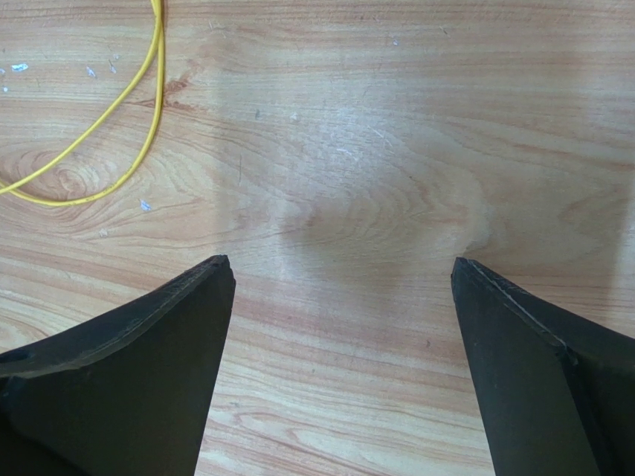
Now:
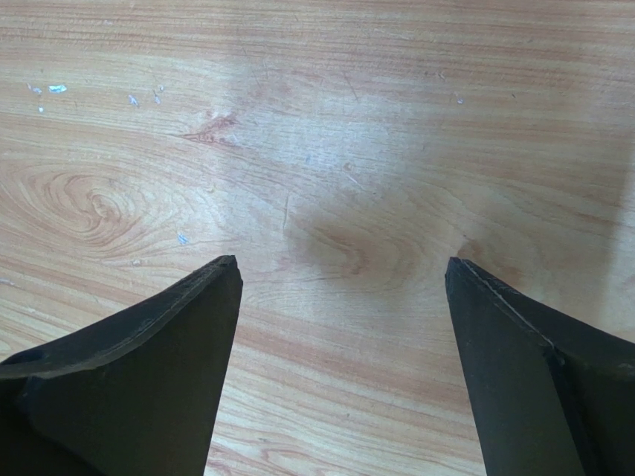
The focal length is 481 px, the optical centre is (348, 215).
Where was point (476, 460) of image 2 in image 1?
[444, 408]
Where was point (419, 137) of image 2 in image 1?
[360, 83]
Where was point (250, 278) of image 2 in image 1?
[212, 240]
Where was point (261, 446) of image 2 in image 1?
[233, 411]
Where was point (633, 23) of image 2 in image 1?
out of view
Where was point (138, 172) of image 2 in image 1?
[100, 143]
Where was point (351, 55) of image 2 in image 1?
[290, 7]
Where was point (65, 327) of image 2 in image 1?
[41, 307]
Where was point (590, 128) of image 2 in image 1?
[520, 57]
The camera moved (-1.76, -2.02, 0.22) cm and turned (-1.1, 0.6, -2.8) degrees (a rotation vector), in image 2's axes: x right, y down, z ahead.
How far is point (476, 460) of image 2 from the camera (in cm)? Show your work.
Match in image 1: (444, 408)
Lens distortion: small
With the camera's turn undone = (444, 408) rotated by (1.1, -0.6, 2.8) degrees = (429, 401)
Disparity in y = 401 − 460 = -59 px
Pixels from centre = 401 − 215 = 186 px
Depth = (focal length × move down − pixels from centre × move ahead) / disparity = (481 × (-2.02) − 186 × 0.22) / (-59) = (-971.62 − 40.92) / (-59) = -1012.54 / (-59) = 17.2 cm
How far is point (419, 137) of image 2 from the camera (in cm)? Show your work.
Match in image 1: (360, 83)
Lens distortion: small
With the camera's turn undone = (360, 83) rotated by (1.1, -0.6, 2.8) degrees = (362, 74)
Disparity in y = 74 − 137 = -63 px
Pixels from centre = 74 − 215 = -141 px
Depth = (focal length × move down − pixels from centre × move ahead) / disparity = (481 × (-2.02) − (-141) × 0.22) / (-63) = (-971.62 − (-31.02)) / (-63) = -940.6 / (-63) = 14.9 cm
